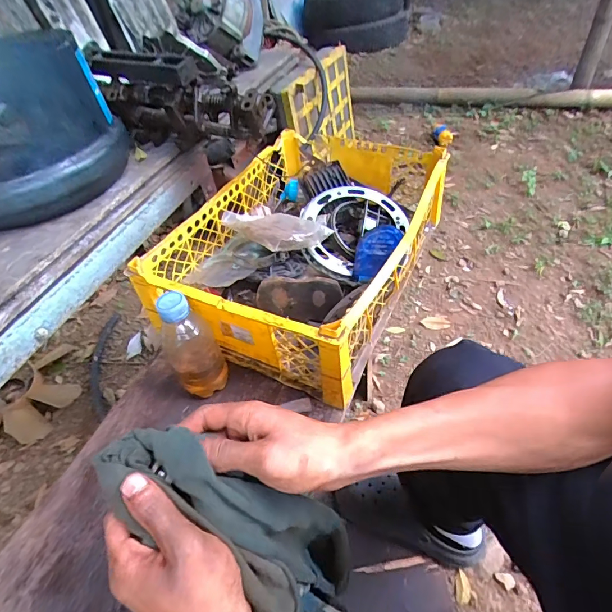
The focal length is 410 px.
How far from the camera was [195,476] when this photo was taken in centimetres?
27.9

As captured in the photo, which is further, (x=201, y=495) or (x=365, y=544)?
(x=365, y=544)

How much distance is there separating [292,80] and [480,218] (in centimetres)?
70.2

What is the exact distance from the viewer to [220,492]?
0.281 metres

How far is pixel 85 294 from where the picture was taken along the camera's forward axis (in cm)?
49.8

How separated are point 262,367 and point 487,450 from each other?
1.031 feet

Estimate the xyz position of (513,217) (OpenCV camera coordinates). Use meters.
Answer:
(0.634, -0.272, 1.251)

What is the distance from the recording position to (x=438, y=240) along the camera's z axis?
4.159 feet

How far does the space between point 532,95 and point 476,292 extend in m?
0.793

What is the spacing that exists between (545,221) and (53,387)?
1436mm

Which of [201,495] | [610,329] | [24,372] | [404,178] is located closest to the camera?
[201,495]

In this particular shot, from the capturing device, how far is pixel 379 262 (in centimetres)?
57.3

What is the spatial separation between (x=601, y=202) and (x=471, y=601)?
3.596ft

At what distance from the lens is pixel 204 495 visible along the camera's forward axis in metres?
0.276

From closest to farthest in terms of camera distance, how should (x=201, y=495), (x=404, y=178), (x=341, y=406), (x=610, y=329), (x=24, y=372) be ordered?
(x=201, y=495), (x=341, y=406), (x=404, y=178), (x=610, y=329), (x=24, y=372)

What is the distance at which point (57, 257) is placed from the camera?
46.4 centimetres

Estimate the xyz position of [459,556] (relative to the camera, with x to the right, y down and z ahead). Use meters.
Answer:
(0.260, 0.426, 0.697)

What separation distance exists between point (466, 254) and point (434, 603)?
2.858 ft

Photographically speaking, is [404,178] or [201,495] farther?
[404,178]

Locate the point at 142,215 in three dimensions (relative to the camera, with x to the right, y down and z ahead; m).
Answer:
(-0.225, -0.124, 0.562)

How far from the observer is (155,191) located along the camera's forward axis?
23.15 inches

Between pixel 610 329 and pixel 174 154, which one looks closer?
pixel 174 154

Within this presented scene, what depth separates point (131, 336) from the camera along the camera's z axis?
45.72 inches
